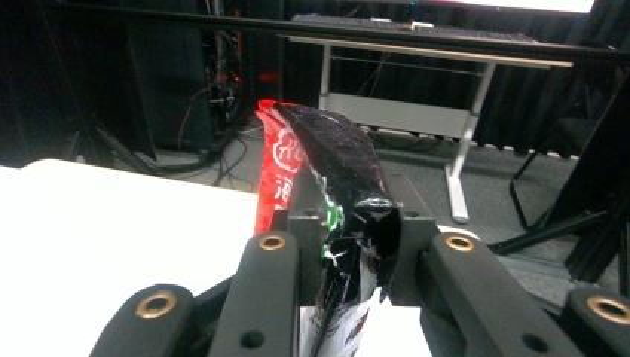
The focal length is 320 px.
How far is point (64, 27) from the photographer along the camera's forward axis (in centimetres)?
120.6

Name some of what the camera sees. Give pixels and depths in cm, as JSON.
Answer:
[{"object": "packet", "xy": [327, 186], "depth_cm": 8.7}]

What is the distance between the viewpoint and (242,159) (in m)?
1.874

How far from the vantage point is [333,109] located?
1753mm

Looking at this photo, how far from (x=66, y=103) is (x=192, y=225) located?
50.32 inches

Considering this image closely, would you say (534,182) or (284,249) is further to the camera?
(534,182)

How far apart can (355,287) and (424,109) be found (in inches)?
66.71

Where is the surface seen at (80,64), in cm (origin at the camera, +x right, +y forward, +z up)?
(-94.6, 130.0, 46.6)

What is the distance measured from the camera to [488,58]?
0.994m

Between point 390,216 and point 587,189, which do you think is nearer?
point 390,216

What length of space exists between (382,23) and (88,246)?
1.382 meters

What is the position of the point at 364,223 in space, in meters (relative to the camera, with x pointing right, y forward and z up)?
(0.012, 0.077, -0.011)

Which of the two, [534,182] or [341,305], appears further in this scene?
[534,182]

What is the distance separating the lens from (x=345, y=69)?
6.097ft

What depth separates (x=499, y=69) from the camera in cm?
184.3

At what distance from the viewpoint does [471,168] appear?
191.6cm

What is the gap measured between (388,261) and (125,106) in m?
1.553

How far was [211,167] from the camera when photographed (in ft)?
5.848
